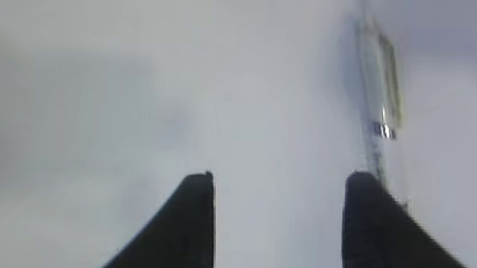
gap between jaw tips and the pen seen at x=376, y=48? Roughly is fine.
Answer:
15 cm
